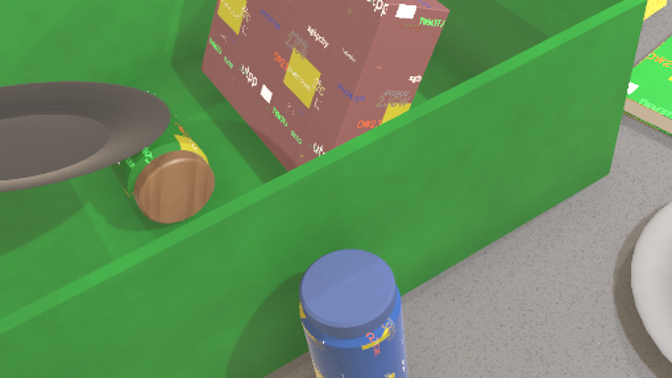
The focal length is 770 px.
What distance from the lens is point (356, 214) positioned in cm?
50.2

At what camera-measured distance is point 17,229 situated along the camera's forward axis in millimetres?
688

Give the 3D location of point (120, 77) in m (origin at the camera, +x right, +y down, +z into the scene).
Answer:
(-0.221, -0.114, 0.808)

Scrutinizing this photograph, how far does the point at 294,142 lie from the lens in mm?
646

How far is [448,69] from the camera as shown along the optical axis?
77.1 centimetres

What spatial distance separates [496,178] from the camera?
1.855 feet

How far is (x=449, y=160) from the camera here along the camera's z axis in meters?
0.521

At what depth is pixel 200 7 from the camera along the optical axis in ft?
2.659

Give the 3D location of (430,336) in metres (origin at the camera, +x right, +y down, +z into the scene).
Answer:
(0.070, 0.110, 0.566)

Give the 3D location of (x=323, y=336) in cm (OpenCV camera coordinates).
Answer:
(-0.7, 8.8, 45.5)

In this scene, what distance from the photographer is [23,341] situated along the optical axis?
1.355 ft

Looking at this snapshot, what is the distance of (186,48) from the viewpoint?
2.722ft
